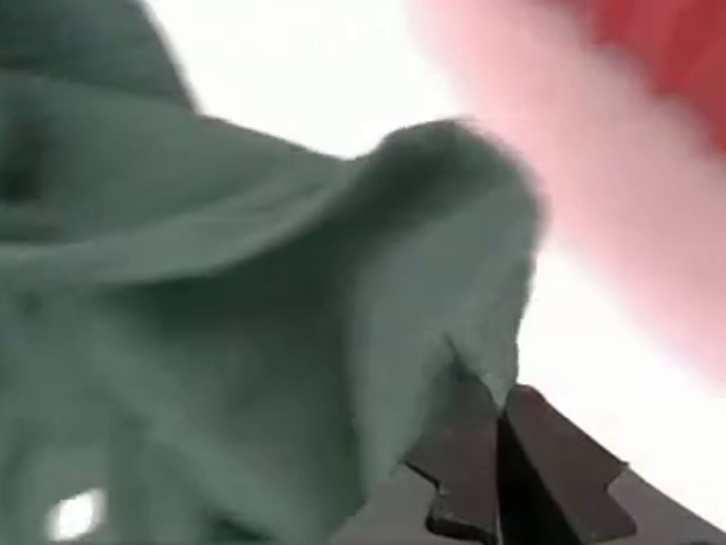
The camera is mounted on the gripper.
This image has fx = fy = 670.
deeper object, the point at [40, 533] vs the point at [587, 200] = the point at [587, 200]
the point at [50, 147] ↔ the point at [40, 533] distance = 12 cm
the point at [539, 114] to the point at [116, 426] straight line = 20 cm
the point at [116, 426] z distance from camera = 22 cm
depth to the point at [585, 317] = 24 cm
range to the point at [451, 103] = 27 cm
